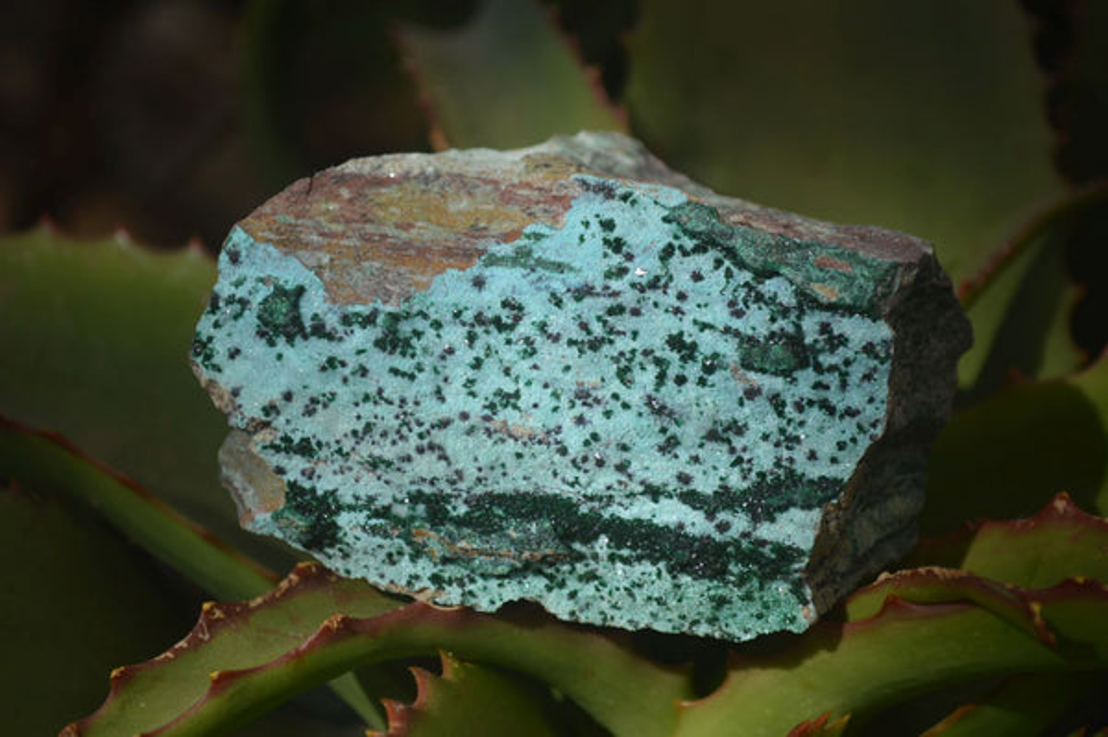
- What is the length of the mineral specimen near (580, 388) at its widest or tallest, whichever is longer (cm)? Round it. Tell me briefly.
- 10 centimeters end to end.
- How far off is the mineral specimen near (580, 388) from whoever took this picture (cm)? Round it. Tell me briefly.
- It's roughly 25 centimeters from the lens.
